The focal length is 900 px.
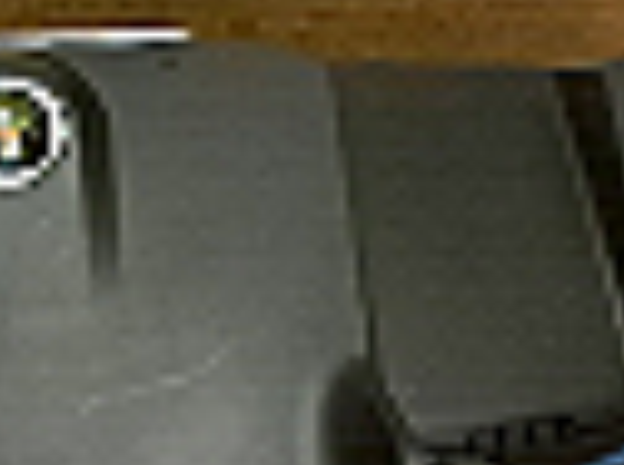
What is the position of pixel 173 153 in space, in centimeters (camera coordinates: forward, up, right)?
(47.8, 4.1, -7.1)

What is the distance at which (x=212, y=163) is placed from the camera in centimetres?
48.2

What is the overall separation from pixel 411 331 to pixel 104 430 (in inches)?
6.96

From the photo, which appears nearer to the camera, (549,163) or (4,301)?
(4,301)

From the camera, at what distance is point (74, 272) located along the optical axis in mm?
451

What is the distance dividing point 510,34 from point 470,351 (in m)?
0.44

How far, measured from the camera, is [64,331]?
44.3 cm

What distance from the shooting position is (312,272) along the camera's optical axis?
478mm

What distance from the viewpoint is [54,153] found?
1.489 ft

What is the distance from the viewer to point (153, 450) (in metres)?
0.44

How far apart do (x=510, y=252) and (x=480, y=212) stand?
31 mm

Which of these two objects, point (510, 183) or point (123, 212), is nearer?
point (123, 212)

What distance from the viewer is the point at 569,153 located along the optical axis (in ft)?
1.94

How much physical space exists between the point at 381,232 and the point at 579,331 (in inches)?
5.52

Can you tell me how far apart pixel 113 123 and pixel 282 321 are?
13.3cm

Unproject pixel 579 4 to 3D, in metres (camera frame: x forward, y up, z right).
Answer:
(0.891, 0.233, 0.272)

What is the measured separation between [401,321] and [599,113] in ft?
0.65

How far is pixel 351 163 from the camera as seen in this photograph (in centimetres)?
54.2

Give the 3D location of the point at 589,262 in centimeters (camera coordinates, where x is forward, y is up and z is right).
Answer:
(56.8, -1.9, 18.0)

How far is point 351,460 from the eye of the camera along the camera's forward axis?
44.7 centimetres

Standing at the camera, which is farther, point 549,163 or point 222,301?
point 549,163
